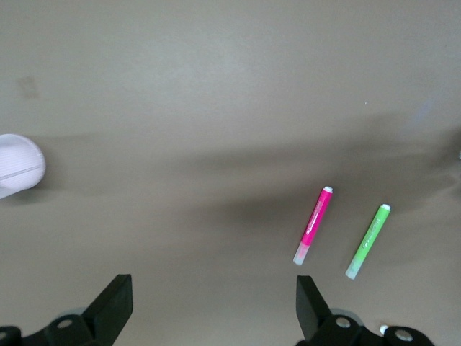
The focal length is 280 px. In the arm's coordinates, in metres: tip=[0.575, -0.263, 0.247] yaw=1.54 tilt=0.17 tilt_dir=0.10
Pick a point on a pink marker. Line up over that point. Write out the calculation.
Pink marker: at (327, 192)
Where the gripper would land: (221, 173)
Error right in the picture ≈ 0.157 m
Error up in the picture ≈ -0.031 m
Picture right, in the arm's axes = (cos(yaw), sin(yaw)) = (cos(1.54), sin(1.54)) = (0.031, 1.000)
Picture up, in the arm's axes = (-sin(yaw), cos(yaw)) = (-1.000, 0.031)
Move = error right × picture right + error up × picture up = 0.157 × (0.031, 1.000) + (-0.031) × (-1.000, 0.031) = (0.036, 0.156) m
Target = tip + move = (0.575, -0.263) + (0.036, 0.156) = (0.611, -0.107) m
Distance to move = √(0.036² + 0.156²) = 0.160 m
Lined up to begin with (within 0.02 m)? 0.160 ≥ 0.02, so no
